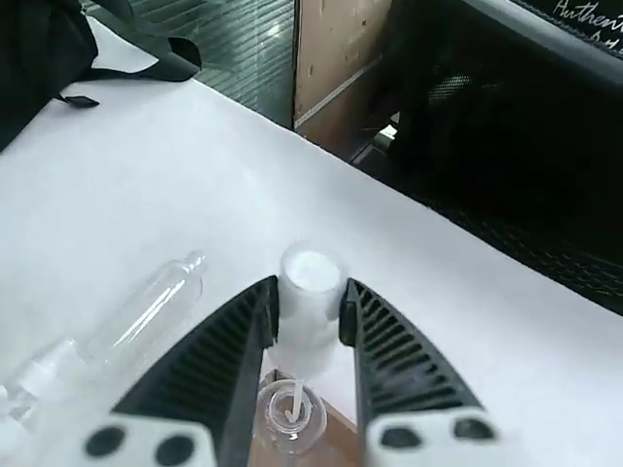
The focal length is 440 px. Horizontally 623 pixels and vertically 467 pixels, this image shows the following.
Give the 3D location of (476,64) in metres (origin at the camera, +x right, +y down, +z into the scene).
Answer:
(0.146, -0.160, 0.415)

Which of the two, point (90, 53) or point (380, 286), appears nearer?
point (380, 286)

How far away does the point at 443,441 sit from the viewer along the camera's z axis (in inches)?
2.88

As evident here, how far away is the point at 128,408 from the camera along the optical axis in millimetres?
83

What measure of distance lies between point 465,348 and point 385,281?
84 millimetres

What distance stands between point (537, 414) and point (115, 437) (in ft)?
1.114

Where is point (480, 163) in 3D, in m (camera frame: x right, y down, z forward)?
(0.187, -0.082, 0.516)

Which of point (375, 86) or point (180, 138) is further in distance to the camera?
point (375, 86)

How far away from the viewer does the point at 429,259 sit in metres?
0.406

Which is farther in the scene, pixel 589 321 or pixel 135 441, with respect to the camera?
pixel 589 321

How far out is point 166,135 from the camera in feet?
1.525

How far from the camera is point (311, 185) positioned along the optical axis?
1.461ft

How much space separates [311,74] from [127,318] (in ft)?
2.964

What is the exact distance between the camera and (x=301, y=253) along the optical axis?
14.4cm

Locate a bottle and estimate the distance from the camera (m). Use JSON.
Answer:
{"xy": [287, 417], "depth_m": 0.223}

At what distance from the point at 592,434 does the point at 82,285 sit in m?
0.408

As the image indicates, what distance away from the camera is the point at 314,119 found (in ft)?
4.065

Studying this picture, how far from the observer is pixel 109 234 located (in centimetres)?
38.3
